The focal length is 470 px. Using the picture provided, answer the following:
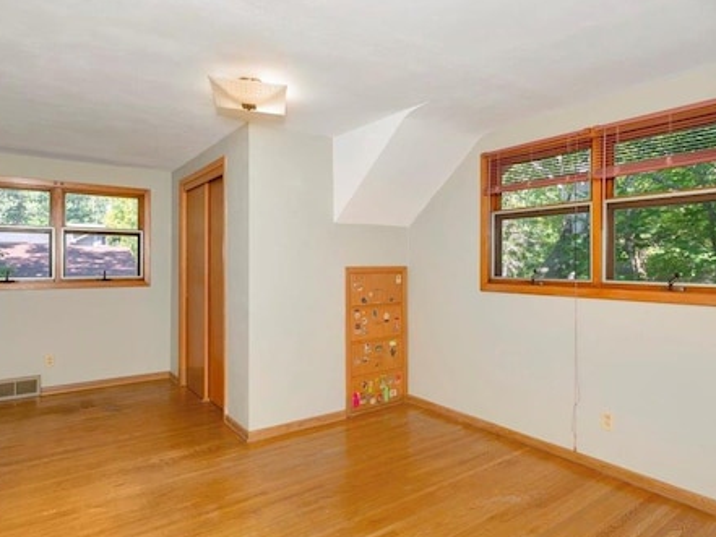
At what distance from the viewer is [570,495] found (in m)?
2.72

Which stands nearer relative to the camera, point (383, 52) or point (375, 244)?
point (383, 52)

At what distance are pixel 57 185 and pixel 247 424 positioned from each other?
3163 mm

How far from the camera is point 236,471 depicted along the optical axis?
9.69ft

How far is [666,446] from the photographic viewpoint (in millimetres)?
2767

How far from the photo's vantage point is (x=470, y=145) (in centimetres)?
394

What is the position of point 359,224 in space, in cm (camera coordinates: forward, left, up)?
(418, -1, 38)

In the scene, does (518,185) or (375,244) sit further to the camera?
(375,244)

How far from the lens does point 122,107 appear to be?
3.11m

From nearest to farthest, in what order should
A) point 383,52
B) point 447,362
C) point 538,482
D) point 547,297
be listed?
point 383,52, point 538,482, point 547,297, point 447,362

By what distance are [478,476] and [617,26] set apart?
2538 millimetres

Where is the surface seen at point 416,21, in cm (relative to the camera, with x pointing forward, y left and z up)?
(206, -25, 106)

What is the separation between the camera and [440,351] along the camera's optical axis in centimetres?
420

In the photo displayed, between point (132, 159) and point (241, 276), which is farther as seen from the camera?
point (132, 159)

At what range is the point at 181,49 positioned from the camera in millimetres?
2279

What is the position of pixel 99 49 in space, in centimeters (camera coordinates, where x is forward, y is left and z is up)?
(227, 126, 107)

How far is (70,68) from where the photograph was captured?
249 centimetres

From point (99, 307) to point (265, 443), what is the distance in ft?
8.68

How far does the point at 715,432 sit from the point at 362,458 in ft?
6.70

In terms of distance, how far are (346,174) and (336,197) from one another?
232 mm

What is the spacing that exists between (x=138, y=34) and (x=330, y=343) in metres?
2.62

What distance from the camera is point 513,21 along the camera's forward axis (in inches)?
81.8

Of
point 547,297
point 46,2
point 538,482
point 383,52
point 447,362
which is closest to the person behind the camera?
point 46,2
